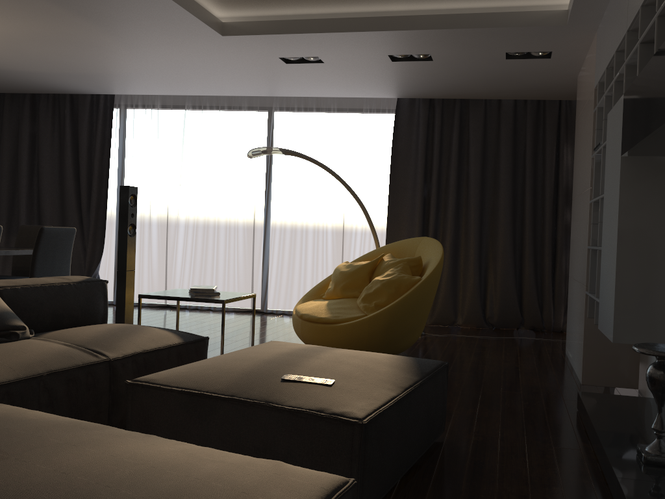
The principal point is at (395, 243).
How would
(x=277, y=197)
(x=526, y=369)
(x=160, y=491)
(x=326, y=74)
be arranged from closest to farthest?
(x=160, y=491), (x=526, y=369), (x=326, y=74), (x=277, y=197)

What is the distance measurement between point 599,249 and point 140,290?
568 cm

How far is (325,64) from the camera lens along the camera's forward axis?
16.7ft

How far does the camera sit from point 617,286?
2939 millimetres

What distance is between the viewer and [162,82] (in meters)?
5.97

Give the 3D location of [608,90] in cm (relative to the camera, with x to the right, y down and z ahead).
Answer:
(128, -92, 345)

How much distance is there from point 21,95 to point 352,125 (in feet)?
13.4

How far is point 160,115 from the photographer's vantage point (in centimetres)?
700

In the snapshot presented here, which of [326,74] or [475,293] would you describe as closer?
[326,74]

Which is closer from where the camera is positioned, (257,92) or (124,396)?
(124,396)

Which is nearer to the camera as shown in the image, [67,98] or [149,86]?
[149,86]

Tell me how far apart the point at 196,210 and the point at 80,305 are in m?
3.78

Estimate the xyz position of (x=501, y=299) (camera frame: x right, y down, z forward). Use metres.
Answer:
(1.17, 0.61, 6.31)

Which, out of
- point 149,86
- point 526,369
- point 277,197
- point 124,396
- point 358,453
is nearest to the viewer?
point 358,453

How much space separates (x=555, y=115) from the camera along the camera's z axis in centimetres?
610

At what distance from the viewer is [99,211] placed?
6.97 meters

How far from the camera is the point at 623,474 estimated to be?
2222mm

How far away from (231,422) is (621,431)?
1.82 metres

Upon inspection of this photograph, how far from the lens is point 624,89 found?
2.93 metres

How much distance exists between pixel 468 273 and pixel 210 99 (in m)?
3.75

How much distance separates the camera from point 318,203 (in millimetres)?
6805

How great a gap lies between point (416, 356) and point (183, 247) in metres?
3.68

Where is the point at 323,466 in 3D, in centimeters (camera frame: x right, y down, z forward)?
(-25, 75, 193)
